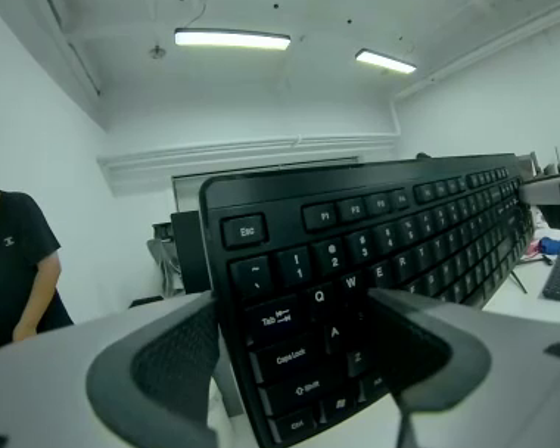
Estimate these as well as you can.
Is the camera more than 5.9 m away from point <173, 136>?
Answer:
No
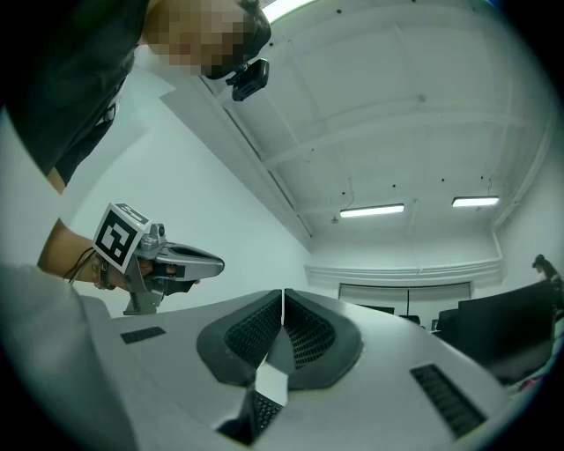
Is the camera more than 3 m away from point <187, 237>?
Answer:
No
